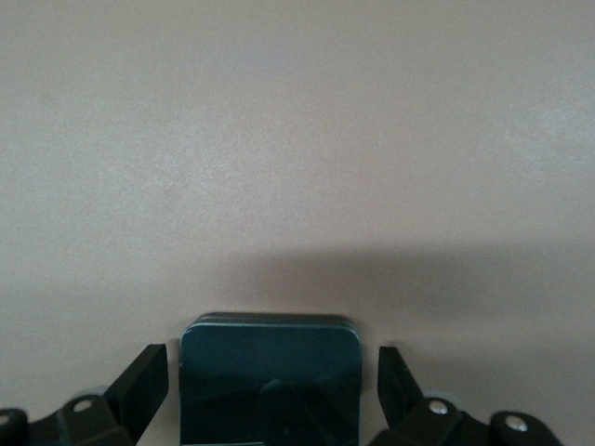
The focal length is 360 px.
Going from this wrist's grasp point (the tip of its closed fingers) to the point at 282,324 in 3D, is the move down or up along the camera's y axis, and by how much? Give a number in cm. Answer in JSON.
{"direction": "up", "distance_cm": 2.0}

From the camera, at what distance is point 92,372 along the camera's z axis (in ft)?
0.510

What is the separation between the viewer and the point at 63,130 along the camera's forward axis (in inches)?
6.16

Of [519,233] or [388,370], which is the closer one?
[388,370]

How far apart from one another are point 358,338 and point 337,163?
0.073 m

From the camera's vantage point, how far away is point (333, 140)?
155mm

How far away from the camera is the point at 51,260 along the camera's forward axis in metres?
0.156

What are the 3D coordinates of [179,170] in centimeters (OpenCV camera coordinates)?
(-5.2, -2.3, 15.6)

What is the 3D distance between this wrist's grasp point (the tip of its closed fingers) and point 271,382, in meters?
0.022

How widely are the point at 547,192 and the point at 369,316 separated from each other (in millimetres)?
93

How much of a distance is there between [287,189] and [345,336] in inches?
2.56

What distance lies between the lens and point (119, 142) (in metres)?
0.156

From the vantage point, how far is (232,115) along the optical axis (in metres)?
0.155

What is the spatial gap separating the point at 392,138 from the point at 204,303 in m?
0.108

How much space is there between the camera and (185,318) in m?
0.155

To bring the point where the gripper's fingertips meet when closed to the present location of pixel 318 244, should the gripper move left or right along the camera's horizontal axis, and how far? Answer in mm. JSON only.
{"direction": "right", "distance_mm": 19}

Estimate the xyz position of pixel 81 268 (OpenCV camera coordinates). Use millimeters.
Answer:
(-95, 19, 156)

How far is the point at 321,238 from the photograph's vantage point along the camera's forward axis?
0.507ft

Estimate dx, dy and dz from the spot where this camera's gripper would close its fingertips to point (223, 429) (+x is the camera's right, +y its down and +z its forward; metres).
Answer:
(-0.019, 0.022, -0.022)

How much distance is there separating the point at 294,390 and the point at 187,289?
0.061 meters

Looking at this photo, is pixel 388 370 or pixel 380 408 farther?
pixel 380 408

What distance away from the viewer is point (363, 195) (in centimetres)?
15.4

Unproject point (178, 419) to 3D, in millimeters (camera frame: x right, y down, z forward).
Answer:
(-52, 84, 153)

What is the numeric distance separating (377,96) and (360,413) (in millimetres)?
137
